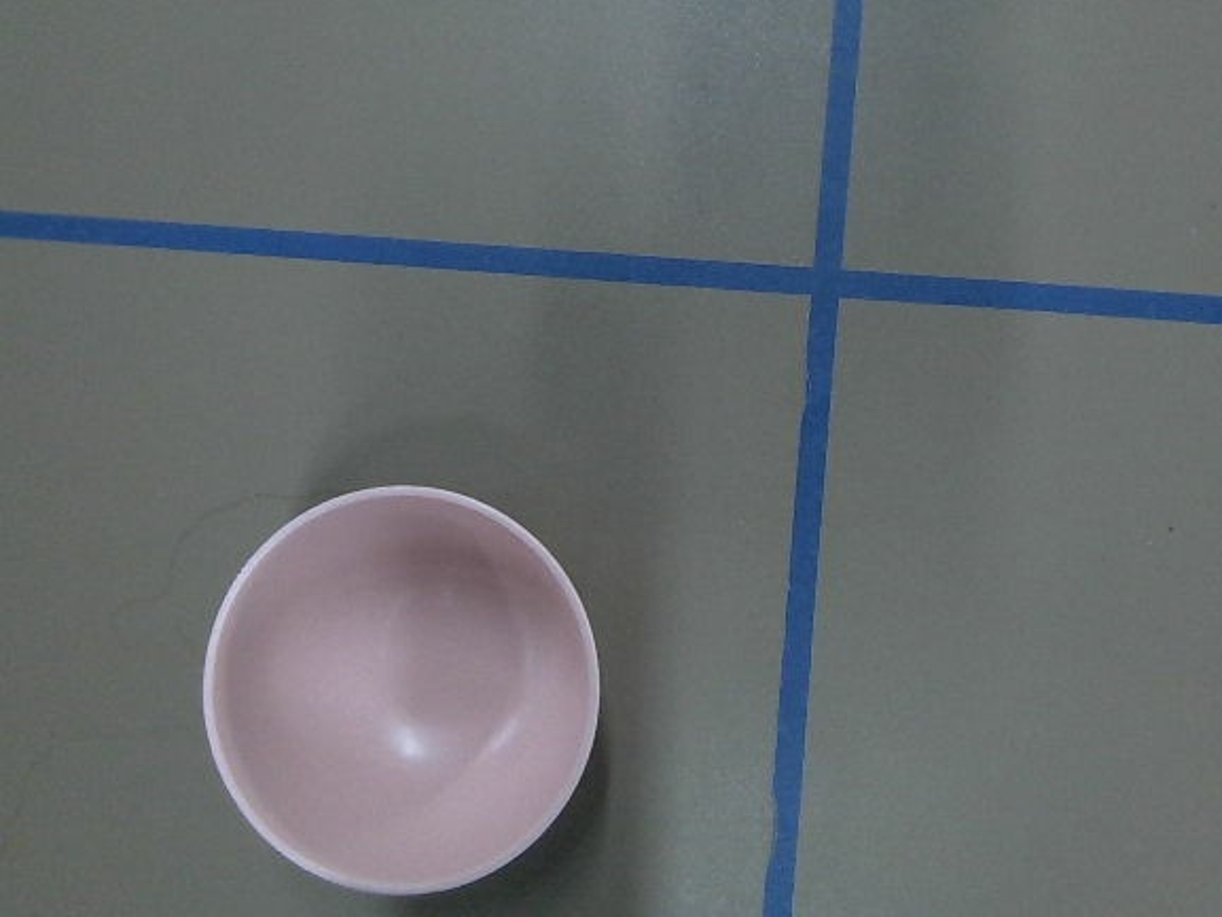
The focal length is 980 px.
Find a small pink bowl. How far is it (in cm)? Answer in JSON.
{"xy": [405, 687], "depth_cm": 34.7}
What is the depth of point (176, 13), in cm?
37.0
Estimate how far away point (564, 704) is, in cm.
32.3
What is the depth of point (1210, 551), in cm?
34.1
